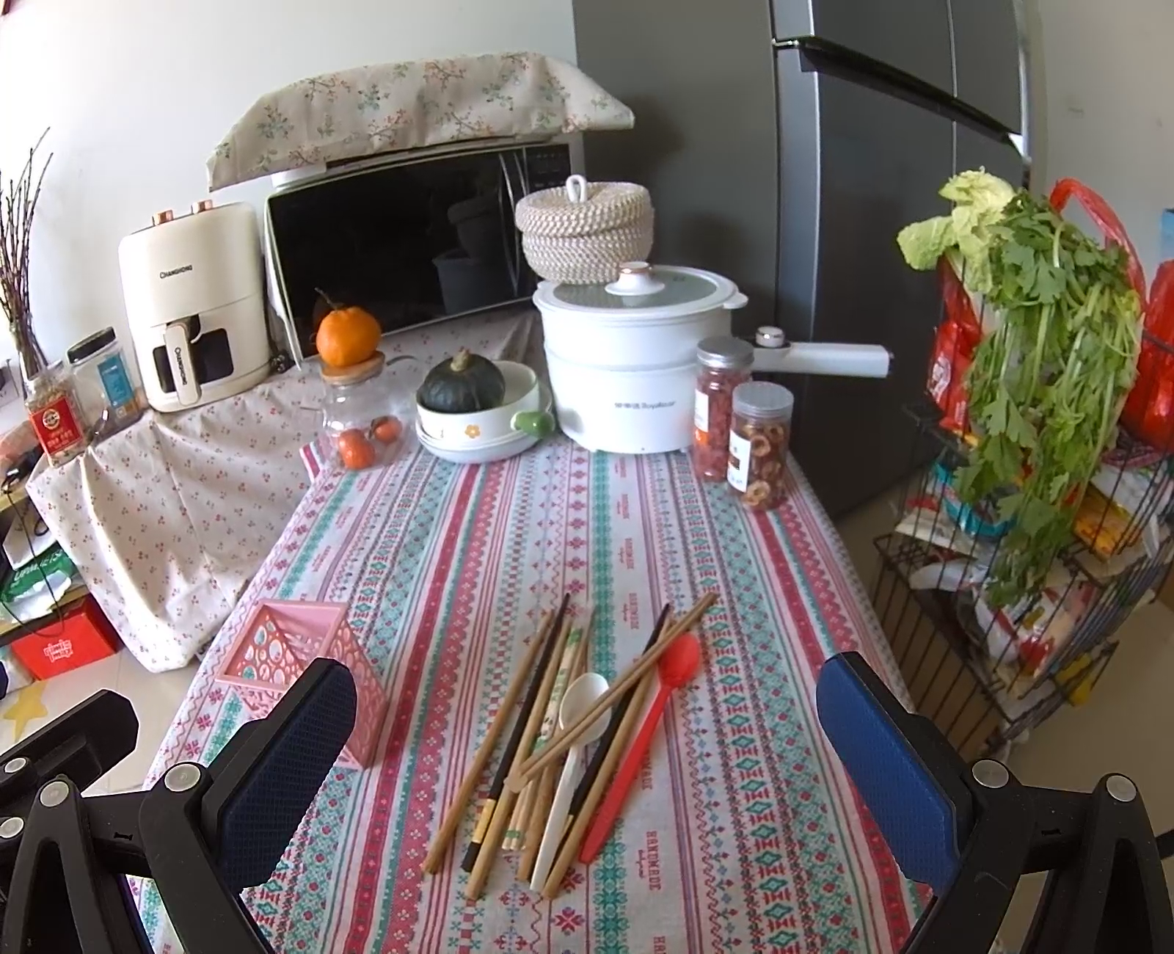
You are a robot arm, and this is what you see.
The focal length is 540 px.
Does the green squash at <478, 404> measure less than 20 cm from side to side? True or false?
true

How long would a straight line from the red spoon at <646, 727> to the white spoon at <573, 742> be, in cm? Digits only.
5.2

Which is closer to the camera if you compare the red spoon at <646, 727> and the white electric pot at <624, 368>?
red spoon

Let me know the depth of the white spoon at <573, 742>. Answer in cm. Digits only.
33.1

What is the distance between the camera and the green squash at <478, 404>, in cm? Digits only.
62.4

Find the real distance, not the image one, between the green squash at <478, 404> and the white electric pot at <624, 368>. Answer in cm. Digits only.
18.1

